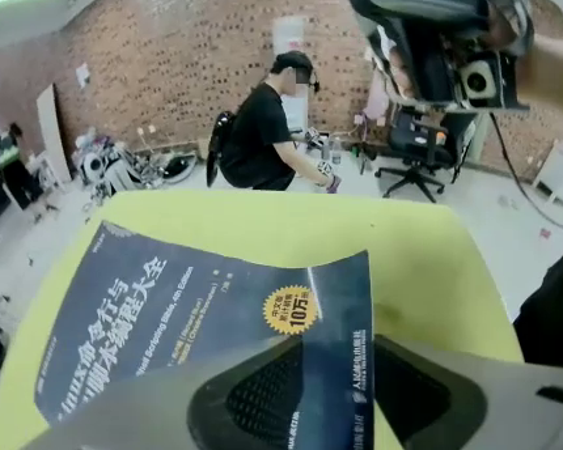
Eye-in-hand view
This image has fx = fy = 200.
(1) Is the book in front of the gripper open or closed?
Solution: Closed
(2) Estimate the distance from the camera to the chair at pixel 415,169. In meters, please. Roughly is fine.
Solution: 1.5 meters
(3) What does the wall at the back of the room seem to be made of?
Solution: Brick
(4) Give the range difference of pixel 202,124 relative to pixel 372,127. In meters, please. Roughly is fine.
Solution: 0.5 meters
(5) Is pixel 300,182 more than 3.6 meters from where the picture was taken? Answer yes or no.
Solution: No
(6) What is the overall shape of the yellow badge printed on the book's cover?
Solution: Round
